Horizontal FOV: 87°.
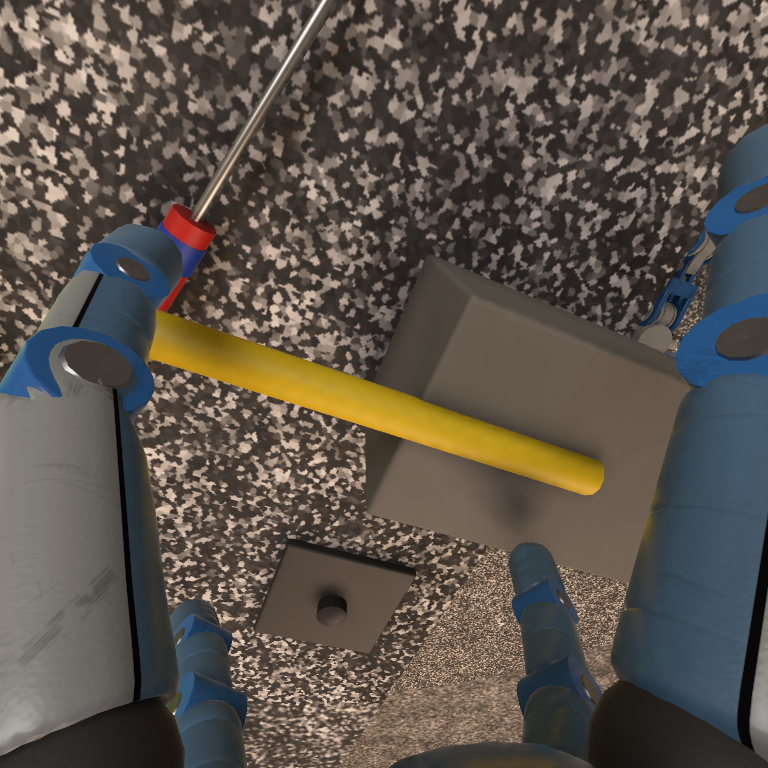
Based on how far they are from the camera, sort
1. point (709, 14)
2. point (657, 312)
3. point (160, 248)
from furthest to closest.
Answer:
point (657, 312), point (709, 14), point (160, 248)

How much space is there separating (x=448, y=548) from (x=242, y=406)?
194 mm

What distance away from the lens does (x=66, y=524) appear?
0.145 ft

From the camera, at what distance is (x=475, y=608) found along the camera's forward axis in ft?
4.776

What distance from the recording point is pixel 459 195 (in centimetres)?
20.9

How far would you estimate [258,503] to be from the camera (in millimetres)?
289

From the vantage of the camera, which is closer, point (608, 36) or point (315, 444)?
point (608, 36)

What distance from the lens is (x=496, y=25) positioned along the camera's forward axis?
18.0 cm

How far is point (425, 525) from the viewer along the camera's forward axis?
172mm

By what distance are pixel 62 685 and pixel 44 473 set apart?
23 mm

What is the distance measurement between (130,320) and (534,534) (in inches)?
6.81

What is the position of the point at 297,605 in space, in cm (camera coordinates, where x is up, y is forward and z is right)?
(-18.0, 32.6, -7.0)

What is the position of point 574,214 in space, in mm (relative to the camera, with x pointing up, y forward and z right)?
(91, 216, 103)

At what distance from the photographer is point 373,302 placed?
0.231 meters

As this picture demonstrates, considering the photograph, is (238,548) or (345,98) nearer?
(345,98)

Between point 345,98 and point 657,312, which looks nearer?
point 345,98

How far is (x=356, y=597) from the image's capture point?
32.5 cm

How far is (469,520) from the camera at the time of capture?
172 mm

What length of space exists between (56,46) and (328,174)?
12.6 centimetres

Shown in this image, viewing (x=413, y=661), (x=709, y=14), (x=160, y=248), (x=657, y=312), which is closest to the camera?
(x=160, y=248)

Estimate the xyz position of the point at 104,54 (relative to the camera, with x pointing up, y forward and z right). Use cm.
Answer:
(14.6, 17.7, -12.4)

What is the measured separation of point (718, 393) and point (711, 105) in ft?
0.768

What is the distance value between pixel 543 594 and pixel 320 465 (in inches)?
6.74
